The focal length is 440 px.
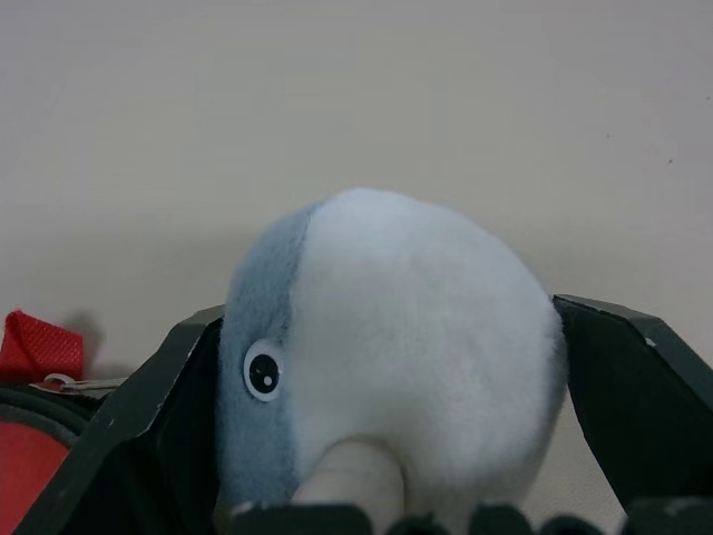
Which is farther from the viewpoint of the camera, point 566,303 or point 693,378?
point 566,303

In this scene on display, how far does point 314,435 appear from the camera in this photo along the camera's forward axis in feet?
0.225

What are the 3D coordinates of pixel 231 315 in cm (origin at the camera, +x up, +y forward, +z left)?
(-0.9, 7.7, 2.1)

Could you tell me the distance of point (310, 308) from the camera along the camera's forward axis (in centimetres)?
7.2

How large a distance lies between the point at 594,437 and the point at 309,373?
0.054m

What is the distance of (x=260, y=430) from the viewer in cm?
7.2

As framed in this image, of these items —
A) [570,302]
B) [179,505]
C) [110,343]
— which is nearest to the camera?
[179,505]

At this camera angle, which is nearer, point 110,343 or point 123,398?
point 123,398

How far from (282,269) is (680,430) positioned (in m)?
0.065

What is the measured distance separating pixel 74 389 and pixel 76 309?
0.096 ft

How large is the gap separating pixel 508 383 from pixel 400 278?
27 mm

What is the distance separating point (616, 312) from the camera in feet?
0.256

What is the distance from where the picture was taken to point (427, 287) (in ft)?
0.243

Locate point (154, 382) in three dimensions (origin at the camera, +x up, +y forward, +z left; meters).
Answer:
(-0.017, 0.065, 0.029)

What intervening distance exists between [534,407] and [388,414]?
2.8cm

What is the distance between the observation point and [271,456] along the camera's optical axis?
7.1cm

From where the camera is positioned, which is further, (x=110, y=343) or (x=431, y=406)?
(x=110, y=343)

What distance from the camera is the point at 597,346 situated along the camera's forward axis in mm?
79

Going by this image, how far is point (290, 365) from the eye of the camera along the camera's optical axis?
71 millimetres

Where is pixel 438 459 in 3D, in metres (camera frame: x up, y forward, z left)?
(-0.030, 0.068, -0.014)

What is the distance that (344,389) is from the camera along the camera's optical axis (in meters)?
0.070

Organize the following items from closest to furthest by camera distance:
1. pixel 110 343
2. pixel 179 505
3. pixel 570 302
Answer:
1. pixel 179 505
2. pixel 570 302
3. pixel 110 343
